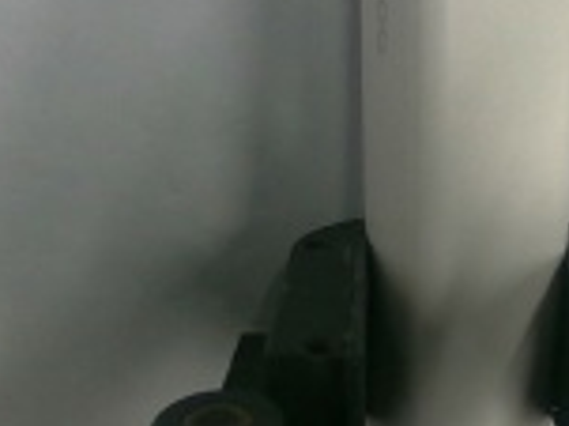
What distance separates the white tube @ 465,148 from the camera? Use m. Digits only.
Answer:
0.078
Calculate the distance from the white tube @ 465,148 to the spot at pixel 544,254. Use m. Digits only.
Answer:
0.015
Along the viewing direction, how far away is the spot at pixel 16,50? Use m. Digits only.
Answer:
0.092
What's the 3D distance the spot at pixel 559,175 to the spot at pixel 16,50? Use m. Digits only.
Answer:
0.059
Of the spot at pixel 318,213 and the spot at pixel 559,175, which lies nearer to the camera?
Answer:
spot at pixel 559,175
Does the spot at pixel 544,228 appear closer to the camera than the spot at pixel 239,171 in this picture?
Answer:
Yes
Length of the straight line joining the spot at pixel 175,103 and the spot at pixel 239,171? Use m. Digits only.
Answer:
0.012
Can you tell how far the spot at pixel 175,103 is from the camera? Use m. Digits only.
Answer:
0.099
